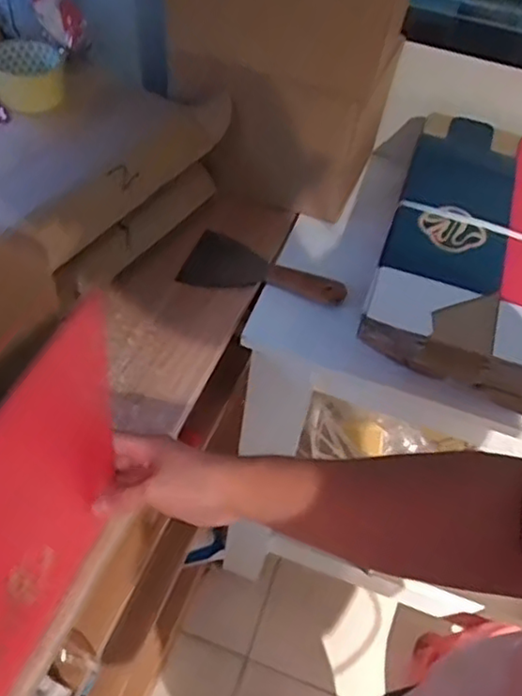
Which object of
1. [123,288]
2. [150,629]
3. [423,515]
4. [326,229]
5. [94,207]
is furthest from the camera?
[150,629]

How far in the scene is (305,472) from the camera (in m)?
0.45

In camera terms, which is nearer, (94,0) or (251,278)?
(251,278)

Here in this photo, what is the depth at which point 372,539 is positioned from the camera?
43.2cm

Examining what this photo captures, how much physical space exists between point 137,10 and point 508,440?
736mm

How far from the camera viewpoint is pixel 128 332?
27.47 inches

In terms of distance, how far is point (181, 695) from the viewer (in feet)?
3.89

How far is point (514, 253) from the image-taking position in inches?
27.52

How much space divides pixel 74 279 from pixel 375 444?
2.377 feet

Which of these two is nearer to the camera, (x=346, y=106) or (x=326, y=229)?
(x=346, y=106)

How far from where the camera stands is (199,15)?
2.206 ft

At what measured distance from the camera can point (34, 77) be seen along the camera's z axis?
2.450ft

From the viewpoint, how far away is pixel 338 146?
0.74 meters

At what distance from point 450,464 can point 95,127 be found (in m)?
0.56

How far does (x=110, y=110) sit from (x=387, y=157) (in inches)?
15.69

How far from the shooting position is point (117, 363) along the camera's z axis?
668 mm

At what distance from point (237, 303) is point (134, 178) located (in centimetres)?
18.1

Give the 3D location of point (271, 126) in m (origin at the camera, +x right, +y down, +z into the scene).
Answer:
(0.012, -0.263, 0.757)

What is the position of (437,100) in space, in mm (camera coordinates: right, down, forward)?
(243, -342, 891)

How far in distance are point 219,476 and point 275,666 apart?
0.97 meters

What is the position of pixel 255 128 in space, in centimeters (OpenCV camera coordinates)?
(-0.7, -26.4, 76.6)

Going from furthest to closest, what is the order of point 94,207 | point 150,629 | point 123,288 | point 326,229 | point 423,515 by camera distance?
point 150,629 → point 326,229 → point 123,288 → point 94,207 → point 423,515

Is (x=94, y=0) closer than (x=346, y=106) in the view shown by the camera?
No
